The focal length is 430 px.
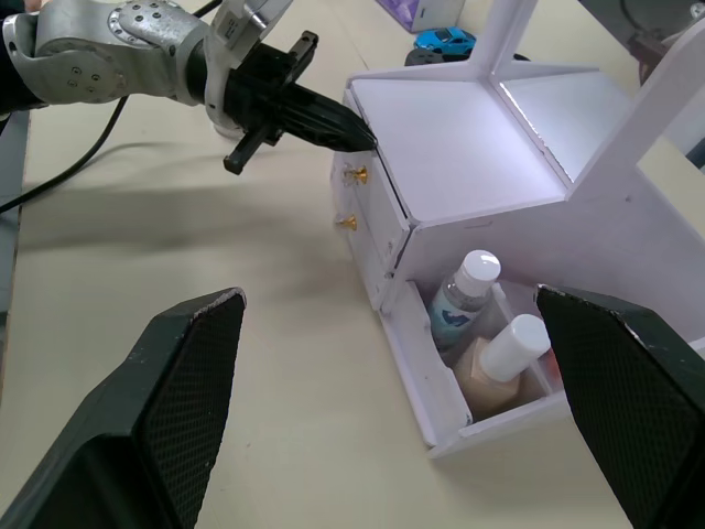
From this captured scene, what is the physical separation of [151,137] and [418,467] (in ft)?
1.303

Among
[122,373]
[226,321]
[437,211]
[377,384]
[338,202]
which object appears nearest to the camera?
[122,373]

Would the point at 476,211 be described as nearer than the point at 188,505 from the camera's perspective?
No

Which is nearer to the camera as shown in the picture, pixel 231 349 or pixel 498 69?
pixel 231 349

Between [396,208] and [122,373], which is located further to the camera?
[396,208]

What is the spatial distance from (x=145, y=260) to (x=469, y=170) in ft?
0.885

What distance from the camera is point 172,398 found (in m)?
0.064

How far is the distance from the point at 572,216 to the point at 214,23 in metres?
0.266

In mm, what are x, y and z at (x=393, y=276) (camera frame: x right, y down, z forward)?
(29, 12, 311)

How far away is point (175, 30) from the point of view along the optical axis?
0.960 feet

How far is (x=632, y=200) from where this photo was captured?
1.041 ft

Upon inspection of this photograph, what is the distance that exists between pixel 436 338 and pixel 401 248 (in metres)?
0.073

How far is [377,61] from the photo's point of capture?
603 mm

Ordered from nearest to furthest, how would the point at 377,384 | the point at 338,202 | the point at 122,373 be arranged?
1. the point at 122,373
2. the point at 377,384
3. the point at 338,202

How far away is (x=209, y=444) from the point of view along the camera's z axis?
0.254ft

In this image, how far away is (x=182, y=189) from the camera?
410mm

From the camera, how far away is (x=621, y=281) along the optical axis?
0.343m

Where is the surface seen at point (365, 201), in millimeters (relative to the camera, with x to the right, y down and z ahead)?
(9, -46, 339)

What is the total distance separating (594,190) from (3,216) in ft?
1.567

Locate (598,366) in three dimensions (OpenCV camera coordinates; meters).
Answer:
(0.045, 0.020, 0.079)

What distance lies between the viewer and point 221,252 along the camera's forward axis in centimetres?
37.5

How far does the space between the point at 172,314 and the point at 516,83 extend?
15.46 inches

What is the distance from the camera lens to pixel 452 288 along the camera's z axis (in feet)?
0.921
